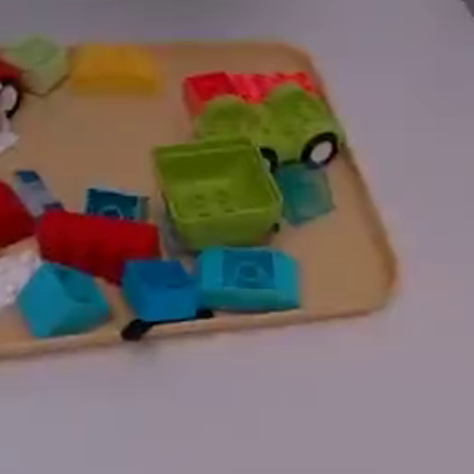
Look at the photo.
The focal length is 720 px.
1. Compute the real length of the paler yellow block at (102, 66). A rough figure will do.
Roughly 6 centimetres
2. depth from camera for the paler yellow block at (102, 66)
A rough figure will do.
Roughly 50 centimetres
